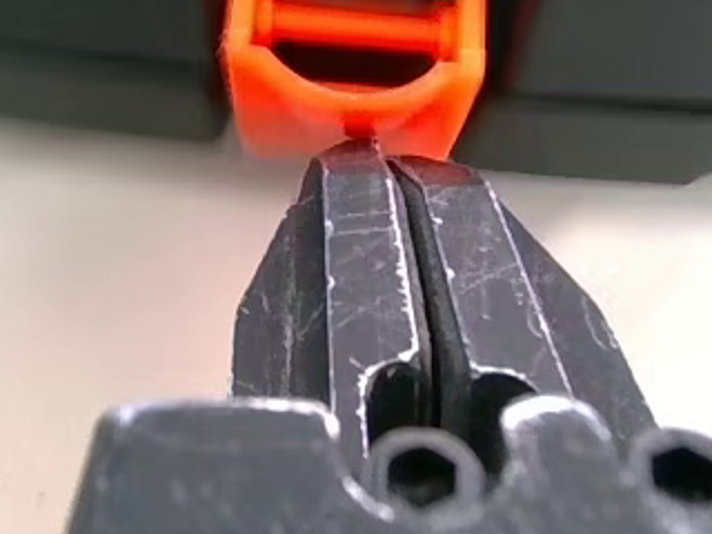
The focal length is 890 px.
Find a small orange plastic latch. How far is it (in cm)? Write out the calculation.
Pixel: (292, 114)
Opposite edges: (222, 56), (481, 83)
Size in pixels = √((481 - 222)² + (83 - 56)²) = 260 px
True size ≈ 2.6 cm
Depth = focal length · true size / size in pixels = 890 · 2.6 / 260 = 8.9 cm
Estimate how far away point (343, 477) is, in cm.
4.9
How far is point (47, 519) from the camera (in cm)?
11.1
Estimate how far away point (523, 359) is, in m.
0.06
